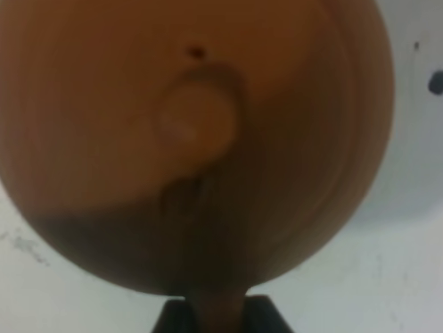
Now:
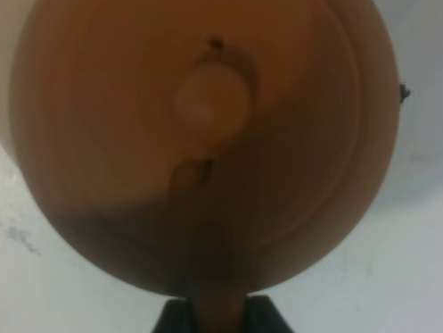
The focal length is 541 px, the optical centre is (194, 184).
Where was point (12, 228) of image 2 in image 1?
[18, 237]
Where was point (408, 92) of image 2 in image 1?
out of view
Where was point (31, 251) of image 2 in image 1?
[39, 261]
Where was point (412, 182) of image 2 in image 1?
out of view
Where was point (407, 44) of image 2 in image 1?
out of view
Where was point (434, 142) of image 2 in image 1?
out of view
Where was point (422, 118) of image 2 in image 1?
out of view
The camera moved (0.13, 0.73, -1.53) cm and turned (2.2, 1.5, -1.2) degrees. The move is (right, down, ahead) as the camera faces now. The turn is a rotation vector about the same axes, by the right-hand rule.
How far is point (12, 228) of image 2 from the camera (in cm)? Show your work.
In image 1: (18, 237)
Lens distortion: small
Without the rotation = (18, 237) rotated by (-2.2, -1.5, 1.2) degrees = (0, 255)
Disparity in y = 255 - 228 = 27 px
Pixels from centre = 255 - 184 = 71 px
Depth = (focal length * move down - pixels from centre * move ahead) / disparity = (541 * 0.73 - 71 * (-1.53)) / 27 = (394.93 - (-108.63)) / 27 = 503.56 / 27 = 18.7 cm
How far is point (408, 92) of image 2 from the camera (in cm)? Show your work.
In image 1: out of view, so can't triangulate
Depth by eye: about 17.6 cm
